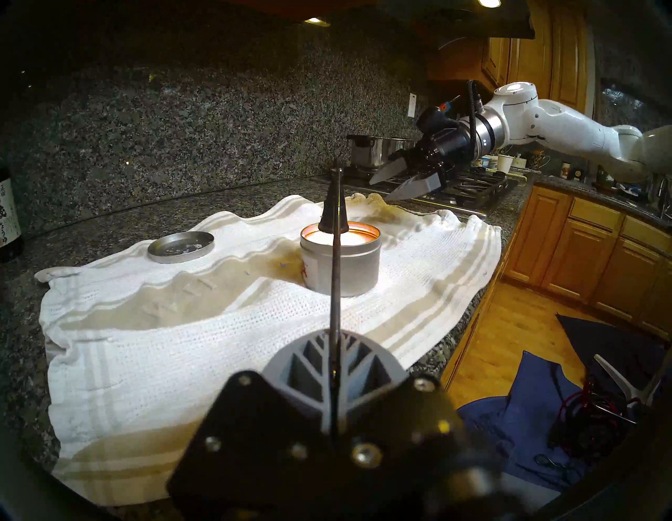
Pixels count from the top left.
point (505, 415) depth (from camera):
0.896 m
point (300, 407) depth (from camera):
0.066 m
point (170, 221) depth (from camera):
0.421 m
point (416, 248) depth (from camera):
0.350 m
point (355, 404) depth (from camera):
0.067 m
